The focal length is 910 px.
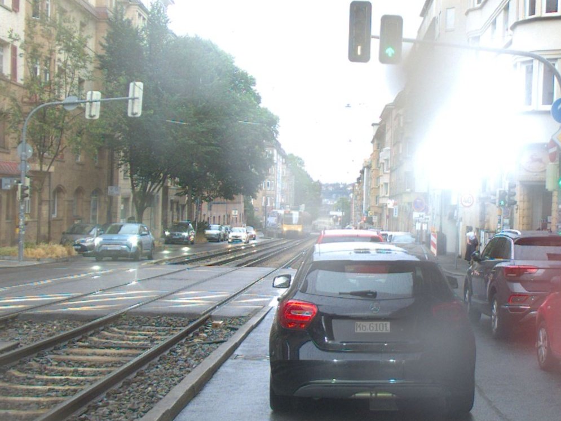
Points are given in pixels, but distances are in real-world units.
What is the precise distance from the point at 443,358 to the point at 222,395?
2405 mm

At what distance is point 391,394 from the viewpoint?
734cm

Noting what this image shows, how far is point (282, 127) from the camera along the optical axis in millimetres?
79361

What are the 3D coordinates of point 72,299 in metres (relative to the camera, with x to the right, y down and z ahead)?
(-4.11, 1.70, 18.56)

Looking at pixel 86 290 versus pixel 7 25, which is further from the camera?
pixel 7 25

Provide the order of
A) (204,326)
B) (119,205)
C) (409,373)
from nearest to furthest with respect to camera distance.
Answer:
(409,373)
(204,326)
(119,205)

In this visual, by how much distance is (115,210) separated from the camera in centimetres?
6736

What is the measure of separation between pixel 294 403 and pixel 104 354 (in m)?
5.47

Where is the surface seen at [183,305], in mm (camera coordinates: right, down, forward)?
(-1812, 1703, 17330)

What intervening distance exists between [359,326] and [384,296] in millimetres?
308

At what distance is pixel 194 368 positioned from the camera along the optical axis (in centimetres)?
1006

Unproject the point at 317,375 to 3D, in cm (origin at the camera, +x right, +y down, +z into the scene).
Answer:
(29, 125, 721)

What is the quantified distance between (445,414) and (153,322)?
29.9ft

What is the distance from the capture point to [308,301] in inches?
292

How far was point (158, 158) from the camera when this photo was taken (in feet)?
181

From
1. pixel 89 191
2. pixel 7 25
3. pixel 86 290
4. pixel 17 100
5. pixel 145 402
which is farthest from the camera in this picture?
pixel 89 191

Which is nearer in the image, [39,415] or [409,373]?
[409,373]

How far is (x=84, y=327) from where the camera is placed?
1513 cm

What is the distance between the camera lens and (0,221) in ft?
147

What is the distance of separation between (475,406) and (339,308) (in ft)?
4.35

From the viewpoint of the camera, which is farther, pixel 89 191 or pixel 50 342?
pixel 89 191

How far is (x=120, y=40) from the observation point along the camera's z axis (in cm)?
5612

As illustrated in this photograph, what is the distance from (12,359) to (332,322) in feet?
16.4
